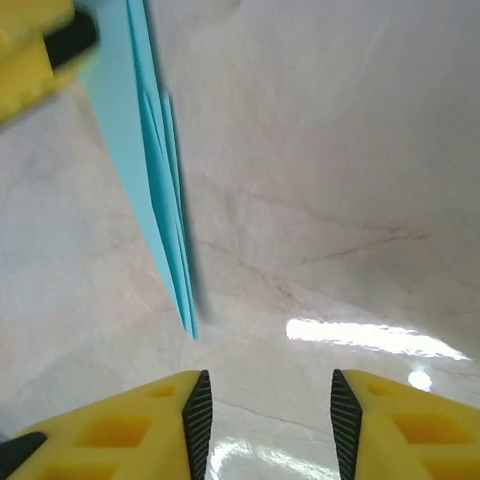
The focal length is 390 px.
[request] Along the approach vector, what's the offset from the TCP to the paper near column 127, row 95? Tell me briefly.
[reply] Roughly 0.097 m.
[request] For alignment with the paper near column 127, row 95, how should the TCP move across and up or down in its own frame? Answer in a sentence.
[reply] Move 0.056 m left and 0.056 m up.
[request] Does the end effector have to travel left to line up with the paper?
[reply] yes
